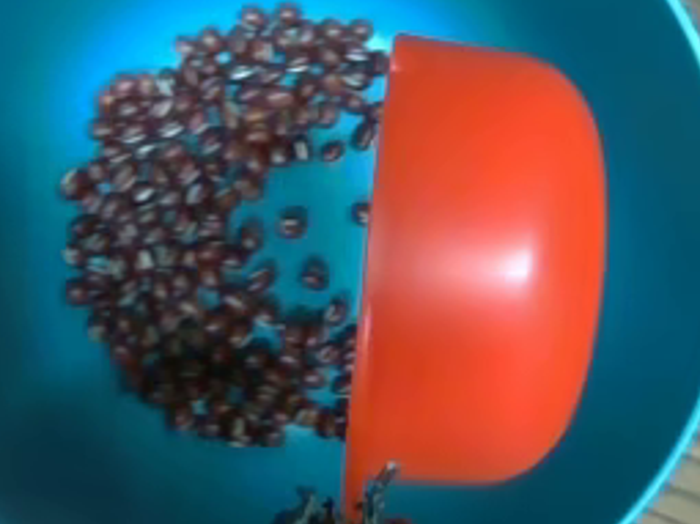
(1) Where along the depth axis is the spot at column 80, row 319, counting from the camera? Round it. Write numbers in words.
Solution: Twenty-two centimetres.
(2) Estimate the distance between the camera and the spot at column 56, row 267. Round it. Write numbers in words.
Solution: Twenty-one centimetres.
(3) How far away does the spot at column 215, row 204 sit from the point where this was shot? Round it. Write numbers in words.
Solution: Twenty-two centimetres.
